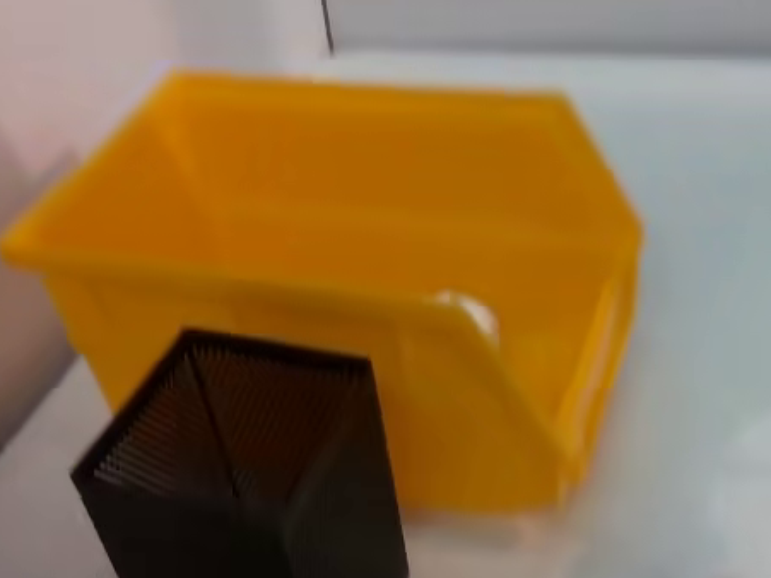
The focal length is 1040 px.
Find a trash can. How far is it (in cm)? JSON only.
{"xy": [346, 241], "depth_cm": 48.6}
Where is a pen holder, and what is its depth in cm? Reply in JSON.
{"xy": [250, 541], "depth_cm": 29.6}
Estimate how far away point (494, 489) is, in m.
0.394
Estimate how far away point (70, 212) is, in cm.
41.2
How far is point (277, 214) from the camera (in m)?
0.490
